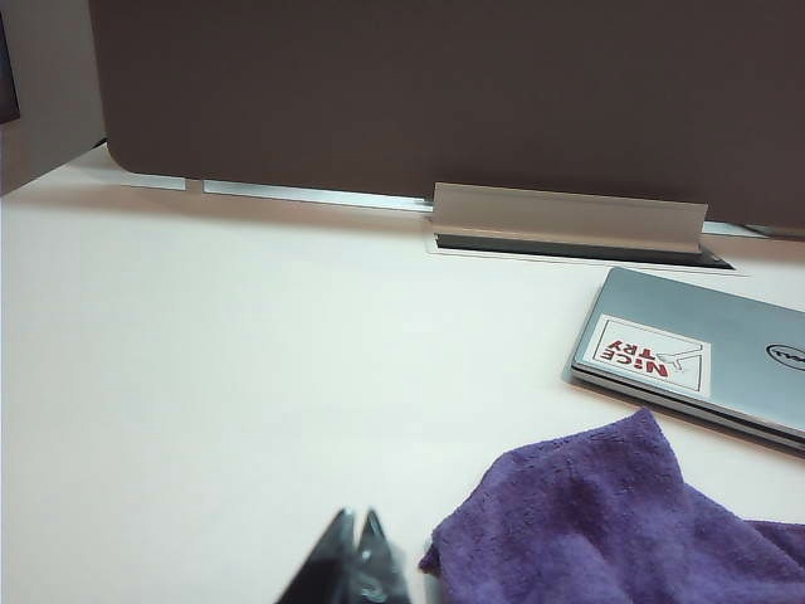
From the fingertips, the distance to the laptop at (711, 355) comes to four hundred forty-five millimetres.
